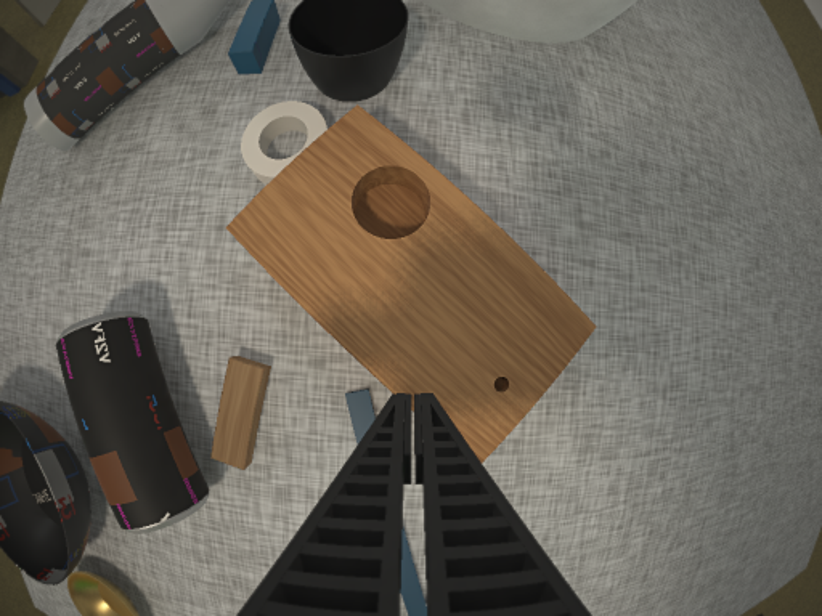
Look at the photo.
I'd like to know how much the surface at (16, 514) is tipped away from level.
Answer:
62°
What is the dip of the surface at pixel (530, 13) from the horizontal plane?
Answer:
78°
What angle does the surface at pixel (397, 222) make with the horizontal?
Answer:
0°
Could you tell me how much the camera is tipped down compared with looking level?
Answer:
84°
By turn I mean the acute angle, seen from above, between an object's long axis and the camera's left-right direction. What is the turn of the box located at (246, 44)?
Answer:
86°
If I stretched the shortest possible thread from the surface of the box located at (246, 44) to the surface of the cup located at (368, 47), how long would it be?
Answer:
4 cm
